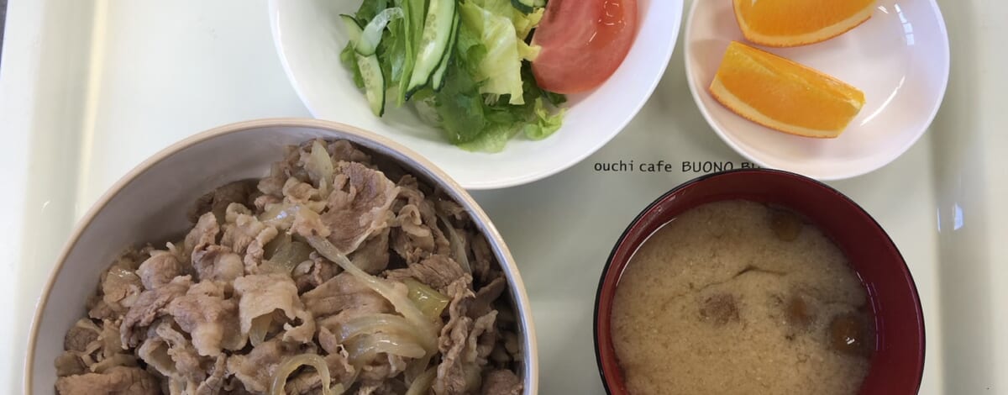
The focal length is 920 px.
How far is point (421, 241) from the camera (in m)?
0.31
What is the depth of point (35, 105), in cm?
37.0
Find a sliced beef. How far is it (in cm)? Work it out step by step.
Position in the image: (357, 206)
Endpoints: (339, 251), (371, 170)
Size in the image = √((371 − 339)² + (251 − 170)²) = 87 px
Actual size ≈ 2.9 cm
Distance from the camera = focal length × actual size ÷ size in the image = 920 × 2.9 ÷ 87 = 30.7 cm
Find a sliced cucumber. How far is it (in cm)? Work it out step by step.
Position in the image: (367, 67)
Endpoints: (349, 15), (383, 113)
Size in the image = √((383 − 349)² + (113 − 15)²) = 104 px
Actual size ≈ 4.1 cm
Distance from the camera = focal length × actual size ÷ size in the image = 920 × 4.1 ÷ 104 = 36.3 cm
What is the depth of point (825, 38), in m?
0.38
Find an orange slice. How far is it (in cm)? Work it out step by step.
Position in the image: (784, 94)
Endpoints: (717, 71), (857, 114)
Size in the image = √((857 − 717)² + (114 − 71)²) = 146 px
Actual size ≈ 5.9 cm
Distance from the camera = focal length × actual size ÷ size in the image = 920 × 5.9 ÷ 146 = 37.2 cm
